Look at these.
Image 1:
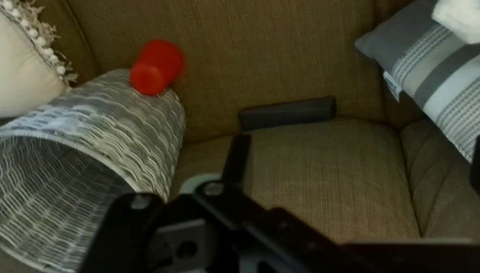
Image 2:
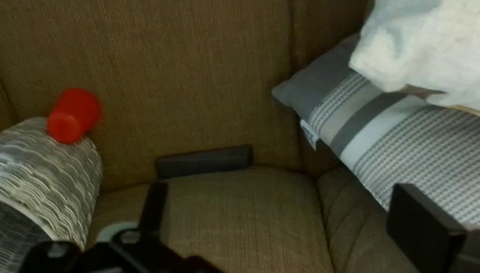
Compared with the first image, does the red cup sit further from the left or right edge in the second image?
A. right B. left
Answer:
A
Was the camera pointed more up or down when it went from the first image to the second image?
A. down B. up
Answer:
B
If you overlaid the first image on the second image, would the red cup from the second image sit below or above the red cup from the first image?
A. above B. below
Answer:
B
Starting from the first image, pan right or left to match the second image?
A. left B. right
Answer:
B
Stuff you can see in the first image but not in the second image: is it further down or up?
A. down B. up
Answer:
A
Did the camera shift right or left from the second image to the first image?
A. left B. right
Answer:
A
